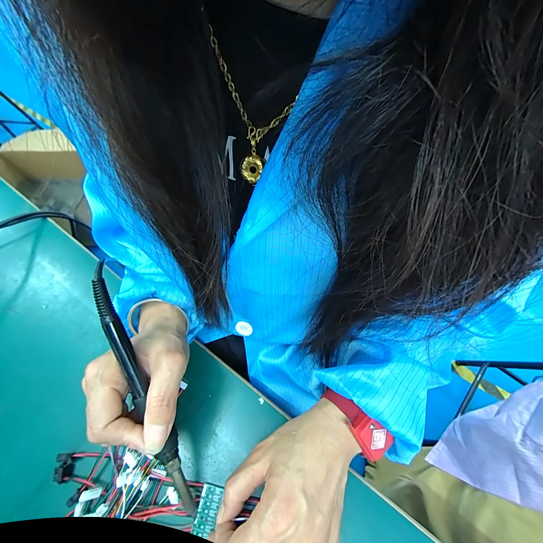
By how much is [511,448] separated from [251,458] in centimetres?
51.7

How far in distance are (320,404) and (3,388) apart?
344 mm

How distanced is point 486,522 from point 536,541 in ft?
0.204

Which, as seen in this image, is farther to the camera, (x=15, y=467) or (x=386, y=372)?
(x=15, y=467)

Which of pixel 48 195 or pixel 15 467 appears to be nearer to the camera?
pixel 15 467

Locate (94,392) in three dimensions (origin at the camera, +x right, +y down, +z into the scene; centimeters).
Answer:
(-12.5, 8.5, 17.3)

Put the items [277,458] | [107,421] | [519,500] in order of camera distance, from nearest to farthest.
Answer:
1. [107,421]
2. [277,458]
3. [519,500]

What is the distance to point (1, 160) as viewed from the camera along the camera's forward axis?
155.1 cm

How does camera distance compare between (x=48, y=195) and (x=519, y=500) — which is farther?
(x=48, y=195)

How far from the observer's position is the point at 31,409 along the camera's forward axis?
260 millimetres

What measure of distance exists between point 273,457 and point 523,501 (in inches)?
20.27

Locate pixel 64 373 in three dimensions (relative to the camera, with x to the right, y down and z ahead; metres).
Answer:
(-0.235, 0.115, 0.278)

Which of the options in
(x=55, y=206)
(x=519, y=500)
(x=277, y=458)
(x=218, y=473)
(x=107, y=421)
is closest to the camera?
(x=107, y=421)

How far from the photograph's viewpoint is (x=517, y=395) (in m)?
0.497

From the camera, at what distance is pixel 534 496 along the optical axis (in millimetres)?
390

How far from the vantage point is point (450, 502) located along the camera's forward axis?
49.8cm

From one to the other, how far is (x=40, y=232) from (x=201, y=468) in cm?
42.9

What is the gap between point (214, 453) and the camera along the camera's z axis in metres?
0.234

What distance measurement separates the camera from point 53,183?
67.63 inches

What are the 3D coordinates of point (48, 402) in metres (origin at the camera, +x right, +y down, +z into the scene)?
(-0.241, 0.141, 0.264)

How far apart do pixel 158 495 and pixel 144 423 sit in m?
0.094

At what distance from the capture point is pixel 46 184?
1.723m

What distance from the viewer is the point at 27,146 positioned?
1.762m
